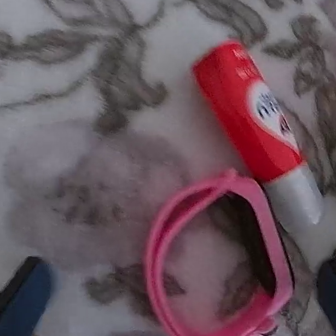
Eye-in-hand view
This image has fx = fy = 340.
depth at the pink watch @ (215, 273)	12 cm
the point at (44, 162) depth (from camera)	12 cm
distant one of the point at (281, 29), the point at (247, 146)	the point at (281, 29)
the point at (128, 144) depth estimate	13 cm
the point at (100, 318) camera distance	11 cm
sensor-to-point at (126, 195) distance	12 cm
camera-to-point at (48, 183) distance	12 cm
